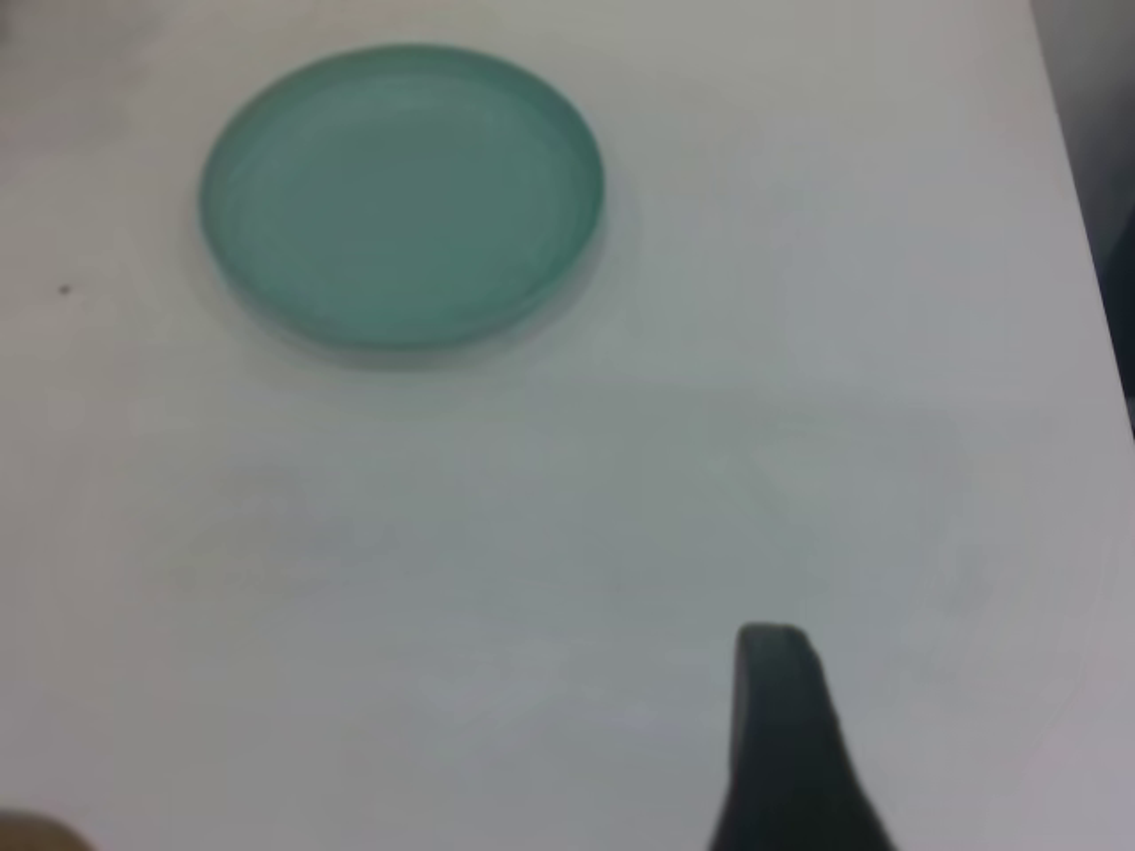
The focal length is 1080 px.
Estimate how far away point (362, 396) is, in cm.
50.0
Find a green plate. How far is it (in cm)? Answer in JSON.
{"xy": [403, 190], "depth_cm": 56.0}
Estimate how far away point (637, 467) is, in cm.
48.3
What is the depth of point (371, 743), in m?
0.420
